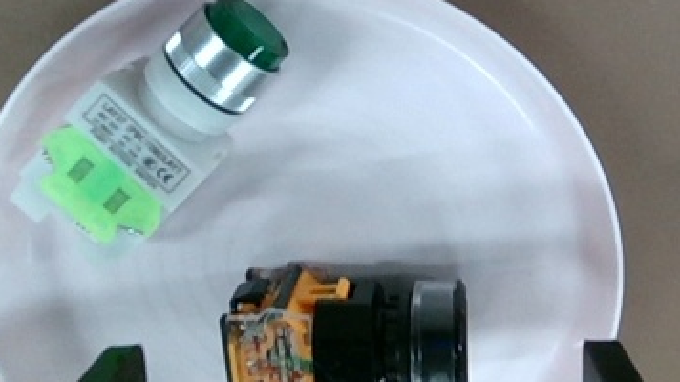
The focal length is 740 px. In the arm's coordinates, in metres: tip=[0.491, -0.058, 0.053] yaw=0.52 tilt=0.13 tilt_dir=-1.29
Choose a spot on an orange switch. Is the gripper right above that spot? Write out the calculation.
Orange switch: pixel (340, 346)
Where the gripper would land: (380, 238)
Offset right in the image ≈ -0.009 m
Offset up in the image ≈ -0.017 m
Image right, in the arm's axes = (cos(yaw), sin(yaw)) = (cos(0.52), sin(0.52)) = (0.868, 0.497)
Image up, in the arm's axes = (-sin(yaw), cos(yaw)) = (-0.497, 0.868)
Move = offset right × image right + offset up × image up = -0.009 × (0.868, 0.497) + (-0.017) × (-0.497, 0.868) = (0.001, -0.019) m
Goal = tip + move = (0.491, -0.058) + (0.001, -0.019) = (0.492, -0.077) m
Distance to move = √(0.001² + (-0.019)²) = 0.019 m
Lined up (within 0.02 m)? 0.019 < 0.02, so yes
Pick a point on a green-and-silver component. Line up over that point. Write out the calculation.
Green-and-silver component: pixel (159, 132)
Where the gripper would land: (380, 238)
Offset right in the image ≈ -0.053 m
Offset up in the image ≈ 0.043 m
Image right, in the arm's axes = (cos(yaw), sin(yaw)) = (cos(0.52), sin(0.52)) = (0.868, 0.497)
Image up, in the arm's axes = (-sin(yaw), cos(yaw)) = (-0.497, 0.868)
Move = offset right × image right + offset up × image up = -0.053 × (0.868, 0.497) + 0.043 × (-0.497, 0.868) = (-0.067, 0.011) m
Goal = tip + move = (0.491, -0.058) + (-0.067, 0.011) = (0.424, -0.047) m
Distance to move = √((-0.067)² + 0.011²) = 0.068 m
Already lined up (within 0.02 m)? 0.068 ≥ 0.02, so no
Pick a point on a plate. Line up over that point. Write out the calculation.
Plate: pixel (428, 121)
Where the gripper would land: (380, 238)
Offset right in the image ≈ 0.016 m
Offset up in the image ≈ 0.037 m
Image right, in the arm's axes = (cos(yaw), sin(yaw)) = (cos(0.52), sin(0.52)) = (0.868, 0.497)
Image up, in the arm's axes = (-sin(yaw), cos(yaw)) = (-0.497, 0.868)
Move = offset right × image right + offset up × image up = 0.016 × (0.868, 0.497) + 0.037 × (-0.497, 0.868) = (-0.005, 0.040) m
Goal = tip + move = (0.491, -0.058) + (-0.005, 0.040) = (0.486, -0.018) m
Distance to move = √((-0.005)² + 0.040²) = 0.040 m
Already lined up (within 0.02 m)? 0.040 ≥ 0.02, so no
